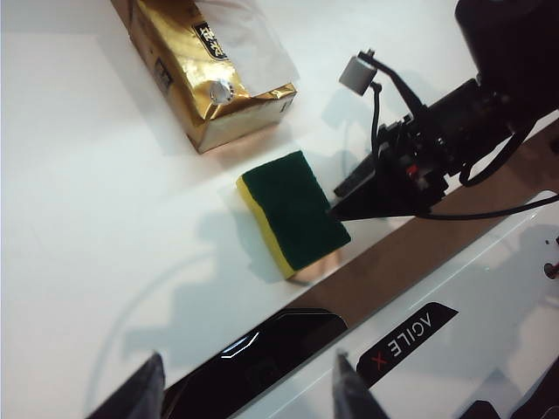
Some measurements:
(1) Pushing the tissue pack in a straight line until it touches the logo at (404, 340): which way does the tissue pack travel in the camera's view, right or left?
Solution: right
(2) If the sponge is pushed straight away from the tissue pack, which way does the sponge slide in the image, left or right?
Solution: right
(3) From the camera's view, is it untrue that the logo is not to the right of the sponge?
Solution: yes
